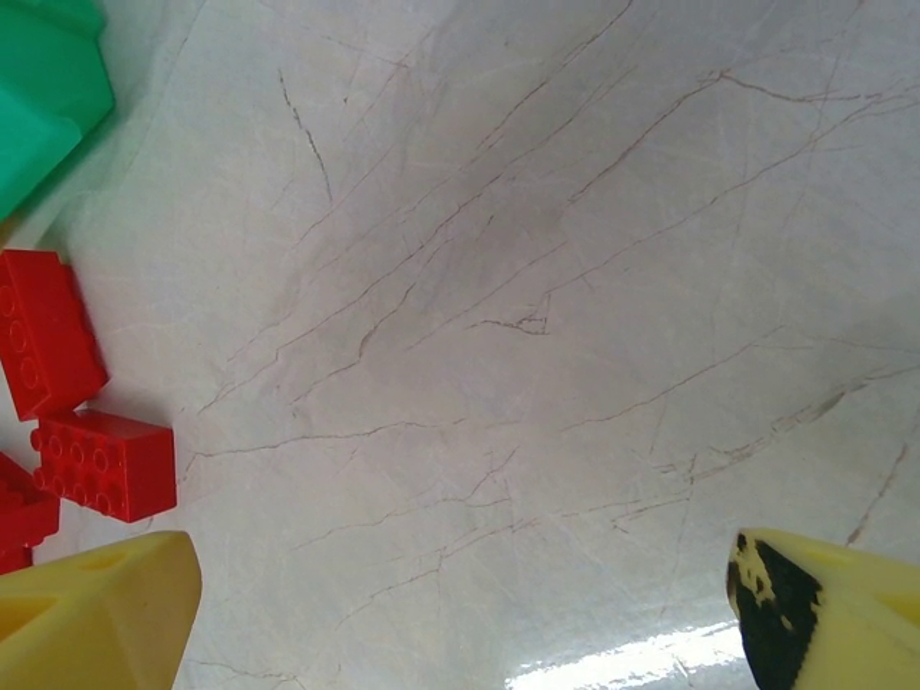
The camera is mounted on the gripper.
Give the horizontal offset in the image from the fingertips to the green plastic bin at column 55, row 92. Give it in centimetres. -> Left by 13.7 cm.
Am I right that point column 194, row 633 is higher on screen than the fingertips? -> No.
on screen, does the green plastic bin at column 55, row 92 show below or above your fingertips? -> Above.
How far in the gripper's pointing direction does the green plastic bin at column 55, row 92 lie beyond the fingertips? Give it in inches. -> 5.5 in.
